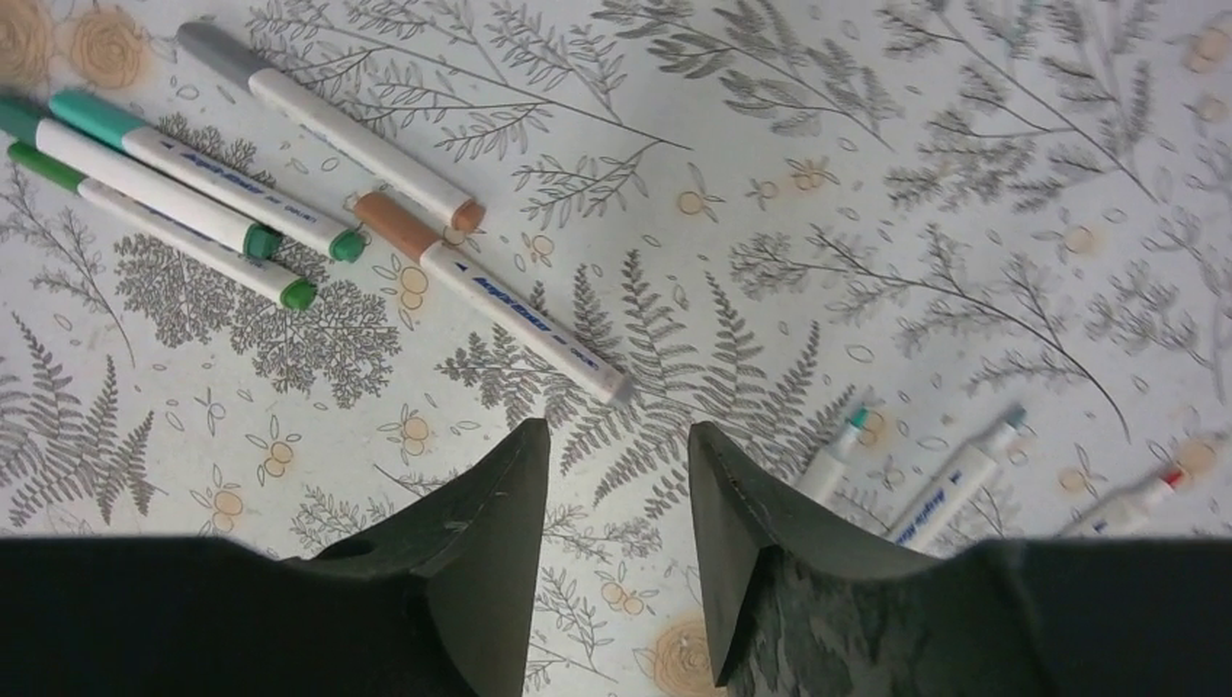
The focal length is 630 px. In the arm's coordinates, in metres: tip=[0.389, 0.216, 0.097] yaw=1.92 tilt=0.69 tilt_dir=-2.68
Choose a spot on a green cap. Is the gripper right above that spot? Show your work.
Green cap: at (39, 163)
Spot straight below the gripper: (644, 358)
Offset right in the picture ≈ -0.228 m
Offset up in the picture ≈ 0.076 m
Picture right, in the arm's axes = (cos(yaw), sin(yaw)) = (cos(1.92), sin(1.92)) = (-0.342, 0.940)
Picture up, in the arm's axes = (-sin(yaw), cos(yaw)) = (-0.940, -0.342)
Move = offset right × picture right + offset up × picture up = -0.228 × (-0.342, 0.940) + 0.076 × (-0.940, -0.342) = (0.007, -0.240) m
Target = tip + move = (0.389, 0.216) + (0.007, -0.240) = (0.396, -0.024) m
Distance to move = √(0.007² + (-0.240)²) = 0.240 m
Lined up (within 0.02 m)? 0.240 ≥ 0.02, so no
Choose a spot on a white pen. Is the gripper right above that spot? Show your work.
White pen: at (417, 240)
Spot straight below the gripper: (644, 358)
Offset right in the picture ≈ -0.080 m
Offset up in the picture ≈ 0.045 m
Picture right, in the arm's axes = (cos(yaw), sin(yaw)) = (cos(1.92), sin(1.92)) = (-0.342, 0.940)
Picture up, in the arm's axes = (-sin(yaw), cos(yaw)) = (-0.940, -0.342)
Move = offset right × picture right + offset up × picture up = -0.080 × (-0.342, 0.940) + 0.045 × (-0.940, -0.342) = (-0.015, -0.091) m
Target = tip + move = (0.389, 0.216) + (-0.015, -0.091) = (0.374, 0.125) m
Distance to move = √((-0.015)² + (-0.091)²) = 0.092 m
Lined up (within 0.02 m)? 0.092 ≥ 0.02, so no
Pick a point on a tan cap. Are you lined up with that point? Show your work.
Tan cap: at (378, 209)
Spot straight below the gripper: (644, 358)
Offset right in the picture ≈ -0.096 m
Offset up in the picture ≈ 0.056 m
Picture right, in the arm's axes = (cos(yaw), sin(yaw)) = (cos(1.92), sin(1.92)) = (-0.342, 0.940)
Picture up, in the arm's axes = (-sin(yaw), cos(yaw)) = (-0.940, -0.342)
Move = offset right × picture right + offset up × picture up = -0.096 × (-0.342, 0.940) + 0.056 × (-0.940, -0.342) = (-0.020, -0.109) m
Target = tip + move = (0.389, 0.216) + (-0.020, -0.109) = (0.369, 0.107) m
Distance to move = √((-0.020)² + (-0.109)²) = 0.111 m
Lined up (within 0.02 m)? 0.111 ≥ 0.02, so no
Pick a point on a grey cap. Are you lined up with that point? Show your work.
Grey cap: at (207, 42)
Spot straight below the gripper: (644, 358)
Offset right in the picture ≈ -0.159 m
Offset up in the picture ≈ 0.118 m
Picture right, in the arm's axes = (cos(yaw), sin(yaw)) = (cos(1.92), sin(1.92)) = (-0.342, 0.940)
Picture up, in the arm's axes = (-sin(yaw), cos(yaw)) = (-0.940, -0.342)
Move = offset right × picture right + offset up × picture up = -0.159 × (-0.342, 0.940) + 0.118 × (-0.940, -0.342) = (-0.057, -0.190) m
Target = tip + move = (0.389, 0.216) + (-0.057, -0.190) = (0.332, 0.026) m
Distance to move = √((-0.057)² + (-0.190)²) = 0.198 m
Lined up (within 0.02 m)? 0.198 ≥ 0.02, so no
